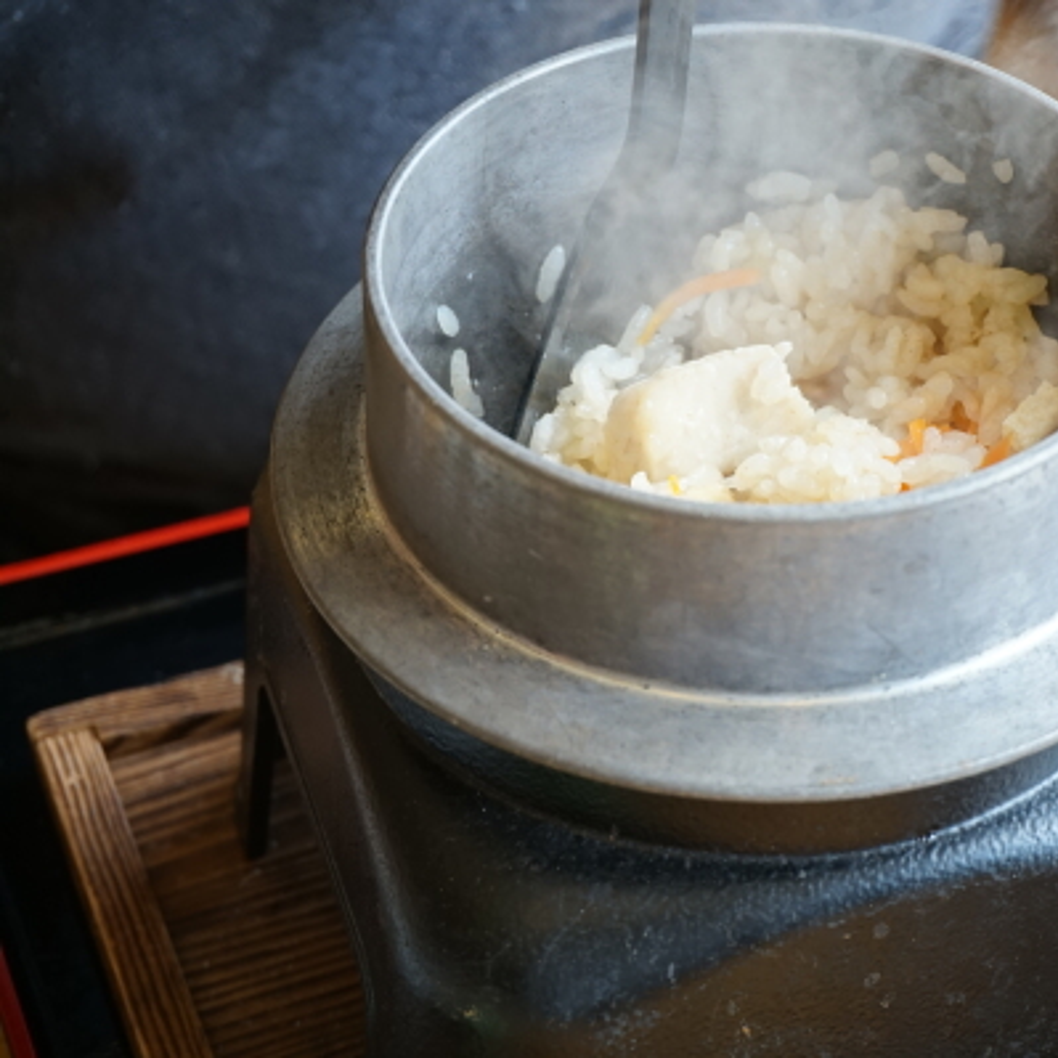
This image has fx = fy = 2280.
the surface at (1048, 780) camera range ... 35 centimeters
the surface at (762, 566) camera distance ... 31 centimeters
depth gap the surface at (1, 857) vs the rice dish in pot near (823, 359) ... 7 centimeters
